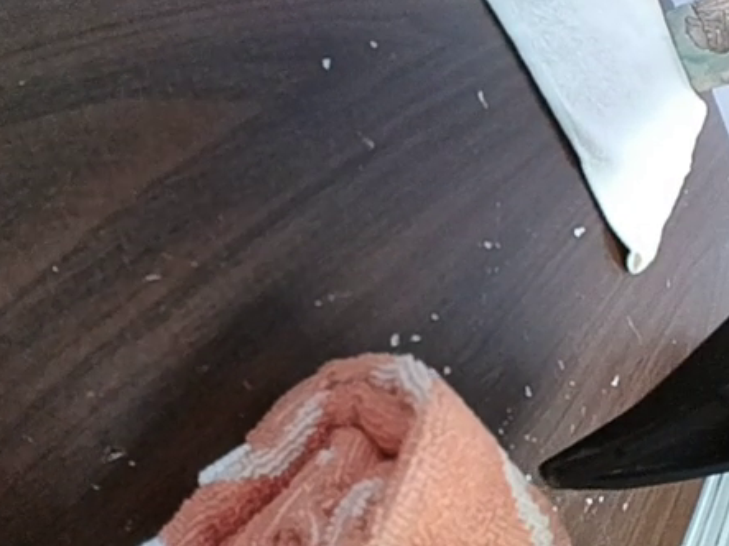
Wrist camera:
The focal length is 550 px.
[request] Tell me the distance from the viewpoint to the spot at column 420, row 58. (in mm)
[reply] 171 mm
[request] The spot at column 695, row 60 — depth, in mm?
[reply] 359 mm
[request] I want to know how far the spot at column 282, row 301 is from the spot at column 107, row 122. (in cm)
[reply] 5.6 cm
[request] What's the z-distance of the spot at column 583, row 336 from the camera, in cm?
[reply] 20.0 cm
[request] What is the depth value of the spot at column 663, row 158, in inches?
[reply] 11.3 in
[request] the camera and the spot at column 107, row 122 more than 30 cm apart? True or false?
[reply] False
